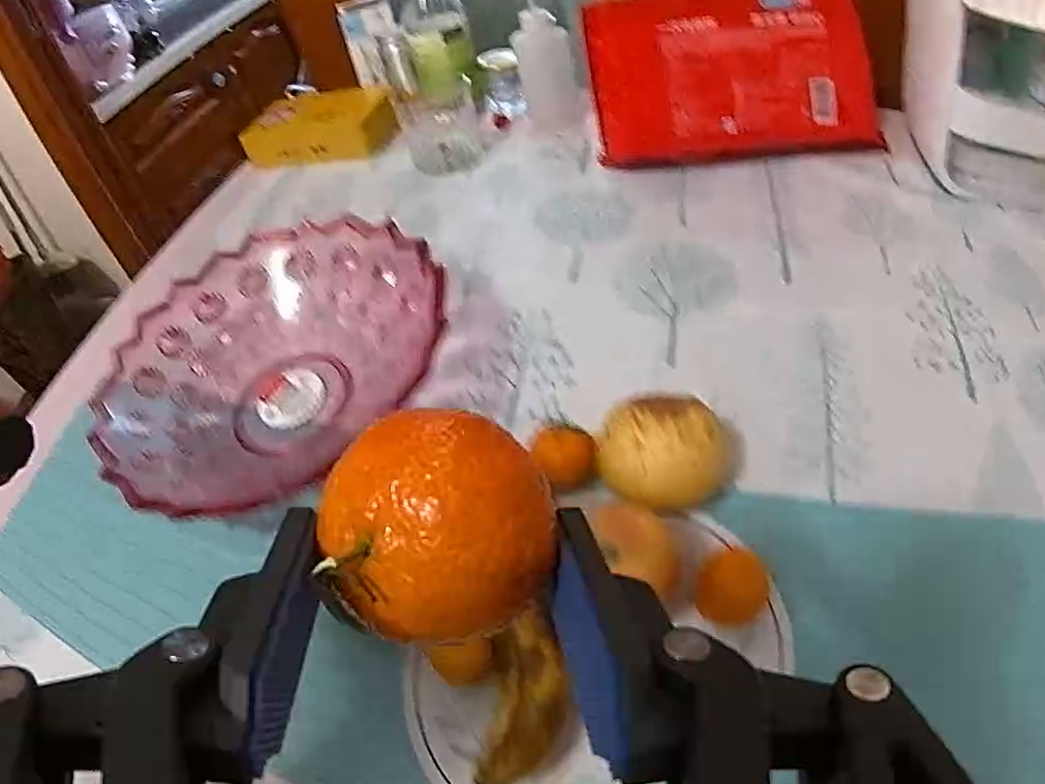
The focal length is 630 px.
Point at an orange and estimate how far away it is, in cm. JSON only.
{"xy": [433, 516], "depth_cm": 9.0}
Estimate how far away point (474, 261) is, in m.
0.527
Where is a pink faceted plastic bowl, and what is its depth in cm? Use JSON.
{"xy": [238, 390], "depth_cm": 49.0}
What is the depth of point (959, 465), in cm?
28.6
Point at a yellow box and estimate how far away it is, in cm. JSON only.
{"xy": [341, 124], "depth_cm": 68.5}
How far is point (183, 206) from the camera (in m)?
1.563
